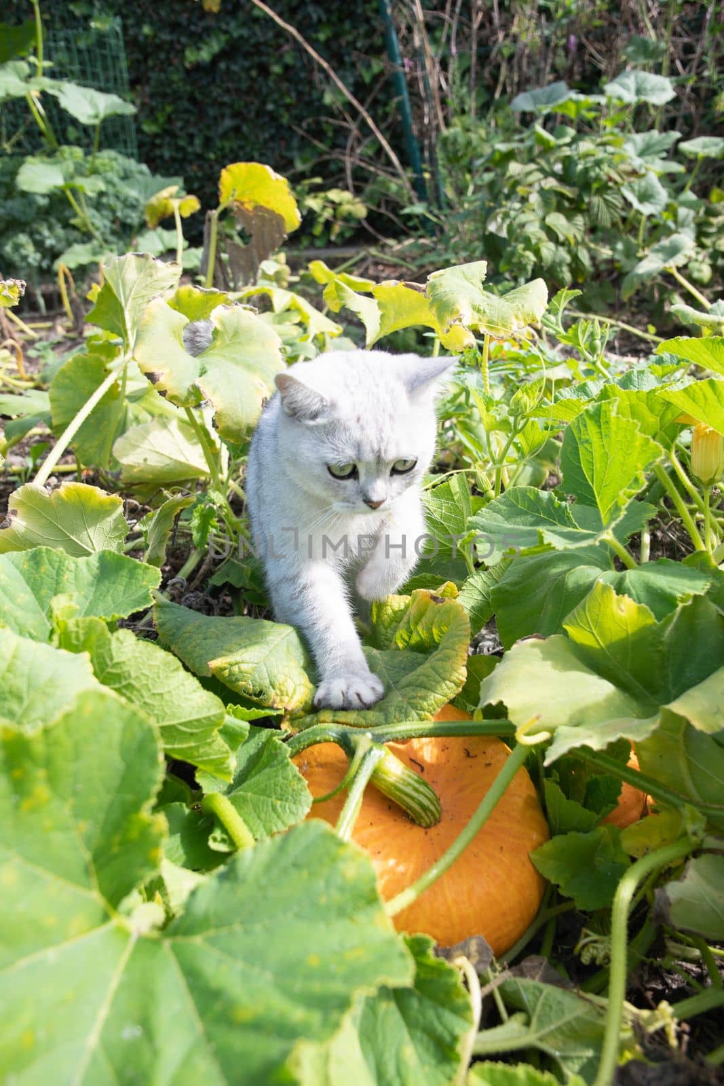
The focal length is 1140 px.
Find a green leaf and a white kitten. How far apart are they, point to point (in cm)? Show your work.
Green leaf: pixel (410, 660), depth ≈ 89.2 cm
White kitten: pixel (341, 497), depth ≈ 97.6 cm
Gap across the image ≈ 14.3 cm
Depth gap = 97.6 − 89.2 = 8.4 cm
Straight-line distance = √(gap across the image² + depth gap²) = √(14.3² + 8.4²) = 16.6 cm
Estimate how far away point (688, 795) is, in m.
0.720
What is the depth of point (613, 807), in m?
0.787
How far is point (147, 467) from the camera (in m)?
1.133
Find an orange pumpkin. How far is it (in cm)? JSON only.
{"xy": [414, 850], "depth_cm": 76.8}
